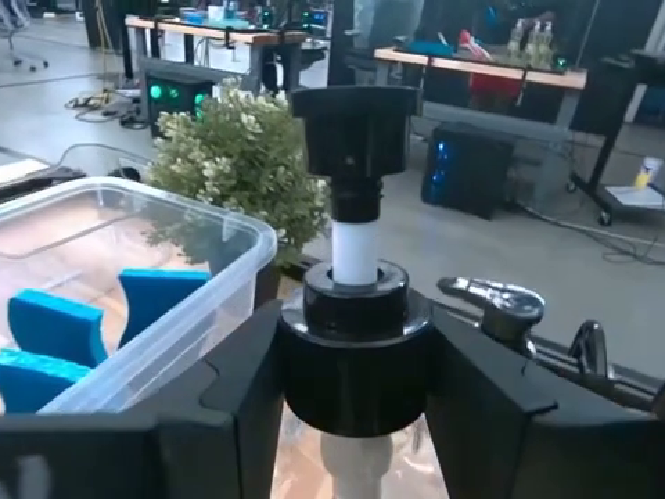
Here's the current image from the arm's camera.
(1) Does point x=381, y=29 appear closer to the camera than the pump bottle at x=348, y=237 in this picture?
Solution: No
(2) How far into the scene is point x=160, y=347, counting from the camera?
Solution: 0.21 metres
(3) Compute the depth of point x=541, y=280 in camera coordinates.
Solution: 2.22 metres
